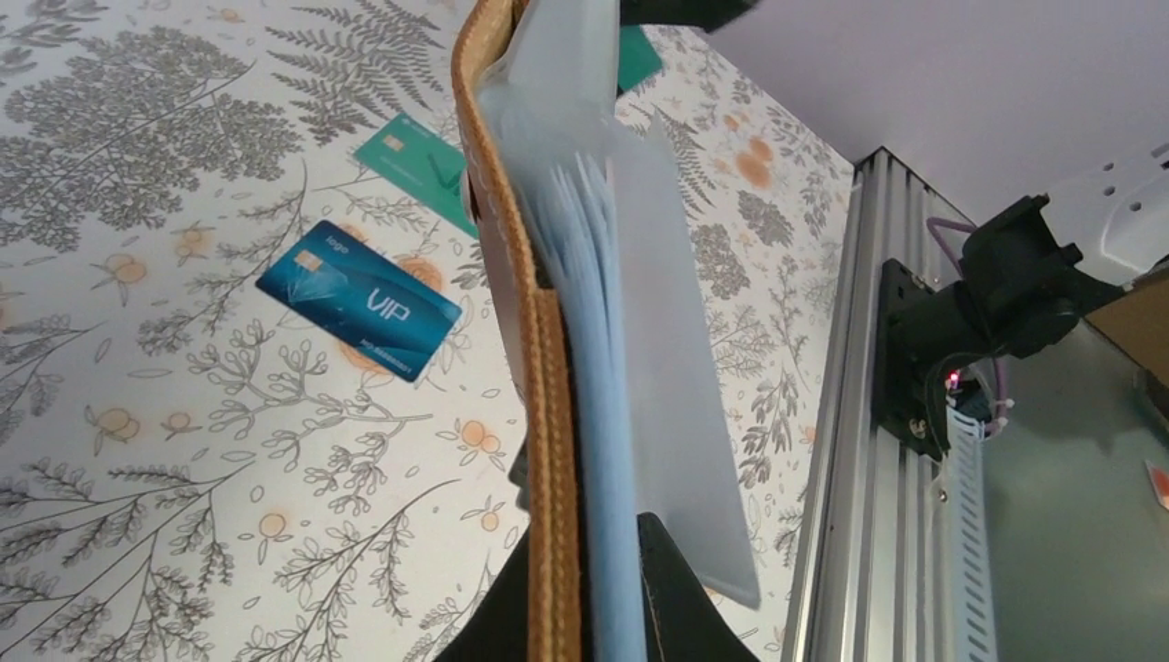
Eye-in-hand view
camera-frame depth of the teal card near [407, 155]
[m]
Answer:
0.353
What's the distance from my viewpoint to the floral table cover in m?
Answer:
0.233
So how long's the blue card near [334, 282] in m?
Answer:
0.085
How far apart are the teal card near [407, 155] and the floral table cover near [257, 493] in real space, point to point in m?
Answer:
0.207
